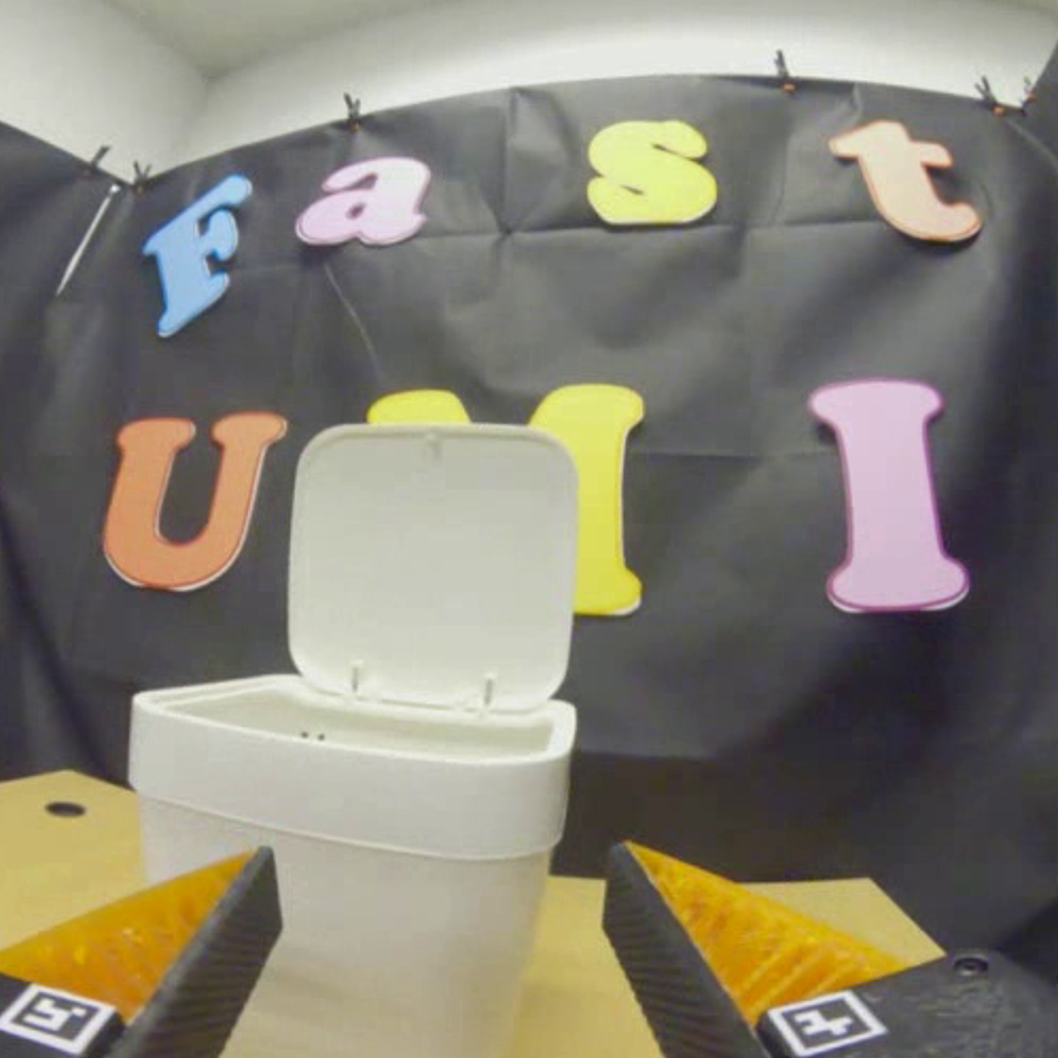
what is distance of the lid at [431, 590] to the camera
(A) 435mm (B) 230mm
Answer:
(A)
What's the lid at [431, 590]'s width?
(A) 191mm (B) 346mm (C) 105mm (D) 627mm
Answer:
(A)
